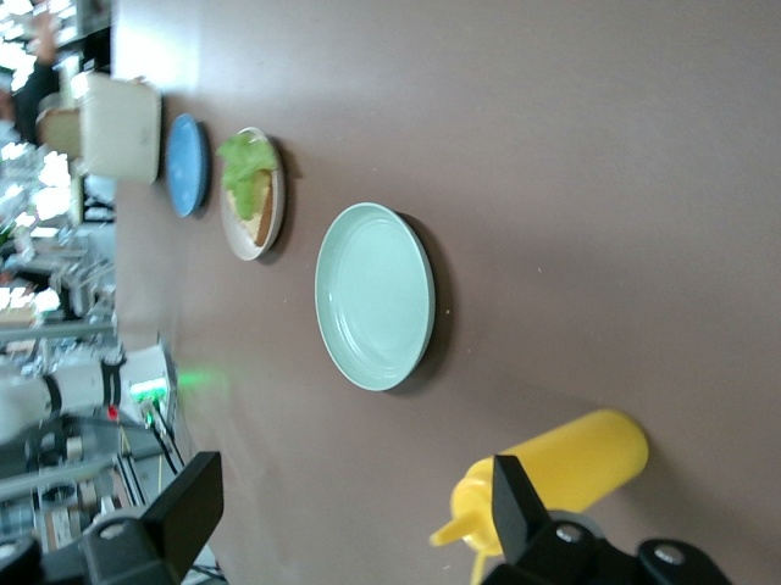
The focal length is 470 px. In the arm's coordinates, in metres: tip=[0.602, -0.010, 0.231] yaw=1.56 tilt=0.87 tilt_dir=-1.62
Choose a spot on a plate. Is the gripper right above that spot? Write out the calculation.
Plate: at (372, 277)
Where the gripper would land: (640, 363)
Gap right in the image: about -0.285 m
Gap up in the image: about 0.049 m
Image right, in the arm's axes = (cos(yaw), sin(yaw)) = (cos(1.56), sin(1.56)) = (0.011, 1.000)
Image up, in the arm's axes = (-sin(yaw), cos(yaw)) = (-1.000, 0.011)
Move = gap right * image right + gap up * image up = -0.285 * (0.011, 1.000) + 0.049 * (-1.000, 0.011) = (-0.052, -0.284) m
Goal = tip + move = (0.602, -0.010) + (-0.052, -0.284) = (0.550, -0.294) m
Length of the move = sqrt((-0.052)^2 + (-0.284)^2) = 0.289 m
Lined up (within 0.02 m)? 0.289 >= 0.02, so no
